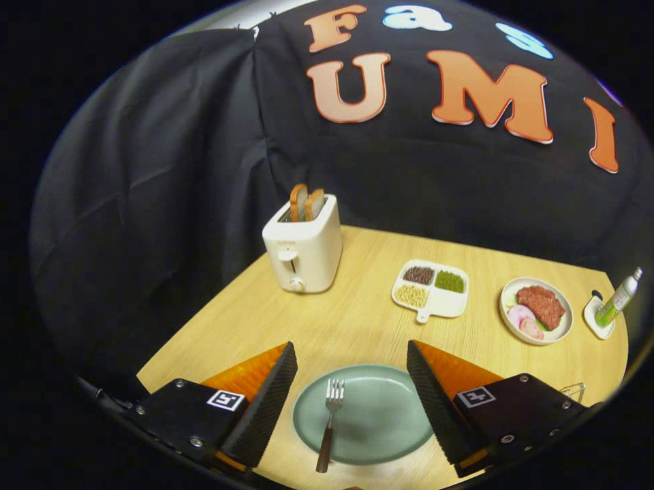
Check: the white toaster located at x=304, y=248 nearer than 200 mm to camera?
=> no
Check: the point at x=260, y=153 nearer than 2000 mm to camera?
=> yes
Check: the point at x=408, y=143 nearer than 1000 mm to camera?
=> yes
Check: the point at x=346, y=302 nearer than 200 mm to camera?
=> no
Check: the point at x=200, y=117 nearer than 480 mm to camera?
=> no
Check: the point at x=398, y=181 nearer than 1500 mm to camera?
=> yes
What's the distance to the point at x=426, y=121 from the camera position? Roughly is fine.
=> 510 mm
